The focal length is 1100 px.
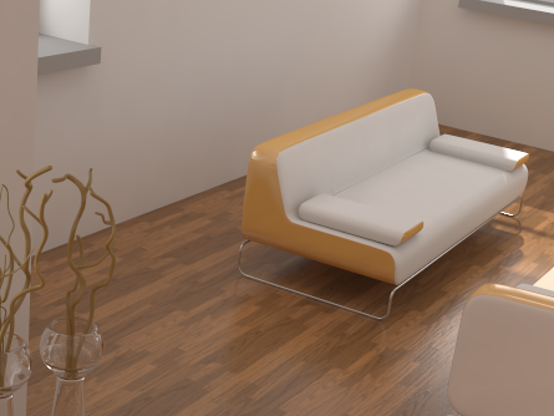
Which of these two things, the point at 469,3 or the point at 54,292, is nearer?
the point at 54,292

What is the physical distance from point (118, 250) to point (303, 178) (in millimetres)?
1004

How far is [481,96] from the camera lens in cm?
858

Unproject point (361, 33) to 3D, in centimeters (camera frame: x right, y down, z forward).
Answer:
(59, -123, 788)

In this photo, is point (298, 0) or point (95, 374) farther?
point (298, 0)

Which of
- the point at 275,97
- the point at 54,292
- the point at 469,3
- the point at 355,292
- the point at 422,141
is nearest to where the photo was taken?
the point at 54,292

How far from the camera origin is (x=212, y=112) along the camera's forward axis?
643 cm

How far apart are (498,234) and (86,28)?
2666 mm

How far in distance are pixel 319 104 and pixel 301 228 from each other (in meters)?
2.57

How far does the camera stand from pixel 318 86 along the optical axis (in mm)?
7513

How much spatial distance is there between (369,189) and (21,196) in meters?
2.62

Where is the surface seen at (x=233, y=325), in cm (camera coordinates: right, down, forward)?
(-19, 52, 485)

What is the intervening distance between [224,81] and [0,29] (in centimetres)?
333

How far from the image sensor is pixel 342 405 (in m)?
4.28

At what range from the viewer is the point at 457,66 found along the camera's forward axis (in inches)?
339

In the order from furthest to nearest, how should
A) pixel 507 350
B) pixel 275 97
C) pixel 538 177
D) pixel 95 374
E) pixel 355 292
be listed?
pixel 538 177 > pixel 275 97 > pixel 355 292 > pixel 95 374 > pixel 507 350

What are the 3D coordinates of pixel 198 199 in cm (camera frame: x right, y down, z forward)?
(-46, -5, 641)

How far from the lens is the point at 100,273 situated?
17.2 ft

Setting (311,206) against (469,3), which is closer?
(311,206)

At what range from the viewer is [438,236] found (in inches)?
213

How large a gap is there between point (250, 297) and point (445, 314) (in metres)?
0.92

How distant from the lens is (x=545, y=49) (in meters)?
8.24

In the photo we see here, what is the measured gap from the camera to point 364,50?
7992mm
